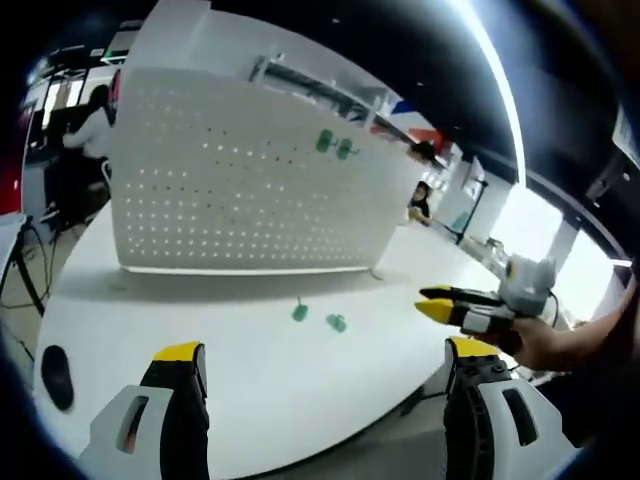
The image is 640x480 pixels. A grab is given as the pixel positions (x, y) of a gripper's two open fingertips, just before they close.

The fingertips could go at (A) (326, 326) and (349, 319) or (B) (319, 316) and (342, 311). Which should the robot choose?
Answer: A

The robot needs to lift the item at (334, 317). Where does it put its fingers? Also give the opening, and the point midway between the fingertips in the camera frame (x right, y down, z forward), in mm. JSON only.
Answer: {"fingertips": [[322, 320], [352, 323]], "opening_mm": 70, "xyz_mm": [32, 161, 422]}

